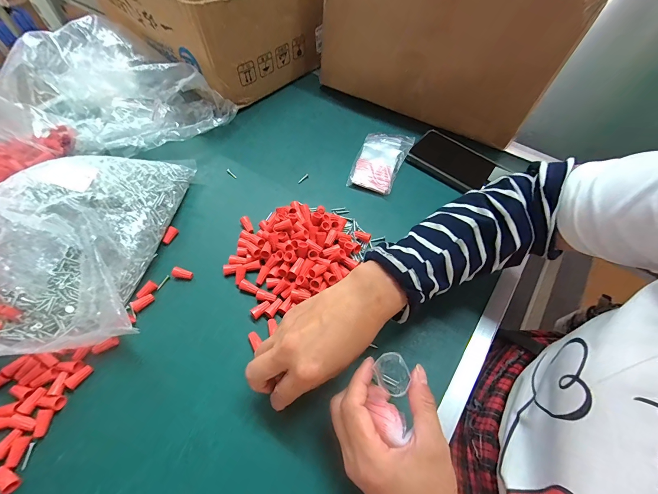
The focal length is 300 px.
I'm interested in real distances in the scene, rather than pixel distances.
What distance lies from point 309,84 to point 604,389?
1.908 ft

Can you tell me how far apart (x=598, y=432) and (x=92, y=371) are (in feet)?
1.41

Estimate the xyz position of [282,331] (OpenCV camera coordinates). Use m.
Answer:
(-0.040, 0.072, 0.253)

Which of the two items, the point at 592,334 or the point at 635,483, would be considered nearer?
the point at 635,483

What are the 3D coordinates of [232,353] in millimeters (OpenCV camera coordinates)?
(-102, 112, 310)

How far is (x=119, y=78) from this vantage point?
489 mm

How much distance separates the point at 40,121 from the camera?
38.7 centimetres

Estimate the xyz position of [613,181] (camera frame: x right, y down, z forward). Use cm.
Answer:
(21.9, -5.0, 23.0)

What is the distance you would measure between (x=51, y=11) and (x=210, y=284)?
1.34 metres

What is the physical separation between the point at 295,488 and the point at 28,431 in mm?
247

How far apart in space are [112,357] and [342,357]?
0.24 meters

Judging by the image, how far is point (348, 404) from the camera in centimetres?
22.3

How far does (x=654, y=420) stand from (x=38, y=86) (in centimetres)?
77.5

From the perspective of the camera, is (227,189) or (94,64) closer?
(227,189)

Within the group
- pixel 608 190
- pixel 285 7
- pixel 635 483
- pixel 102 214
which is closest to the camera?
pixel 635 483

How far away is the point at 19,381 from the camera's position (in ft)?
0.93

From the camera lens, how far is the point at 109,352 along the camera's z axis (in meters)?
0.30

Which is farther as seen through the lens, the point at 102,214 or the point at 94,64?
the point at 94,64

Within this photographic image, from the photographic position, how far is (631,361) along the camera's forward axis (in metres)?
0.20

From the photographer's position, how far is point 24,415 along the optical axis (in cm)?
26.8

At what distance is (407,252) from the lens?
0.847 feet

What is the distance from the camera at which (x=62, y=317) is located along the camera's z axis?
30.4cm

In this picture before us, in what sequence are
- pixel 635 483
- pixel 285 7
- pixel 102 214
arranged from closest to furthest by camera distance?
pixel 635 483 → pixel 102 214 → pixel 285 7
